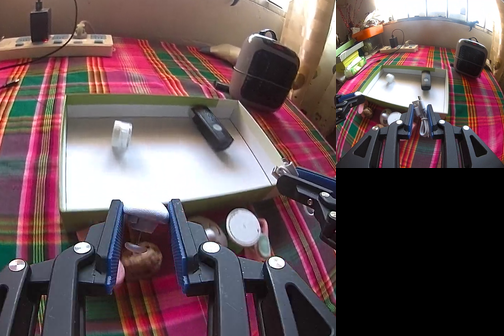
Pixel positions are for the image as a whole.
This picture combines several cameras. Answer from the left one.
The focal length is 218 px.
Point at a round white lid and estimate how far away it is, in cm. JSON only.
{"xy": [244, 226], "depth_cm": 16.0}
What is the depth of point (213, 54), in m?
0.53
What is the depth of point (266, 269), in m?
0.06
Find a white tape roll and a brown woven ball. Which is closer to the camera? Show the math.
White tape roll: at (121, 134), depth ≈ 21.8 cm
Brown woven ball: at (142, 259), depth ≈ 13.6 cm
Depths: 13.6 < 21.8
Answer: brown woven ball
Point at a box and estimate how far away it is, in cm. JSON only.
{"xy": [250, 130], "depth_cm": 27.5}
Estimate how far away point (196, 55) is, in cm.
51.5
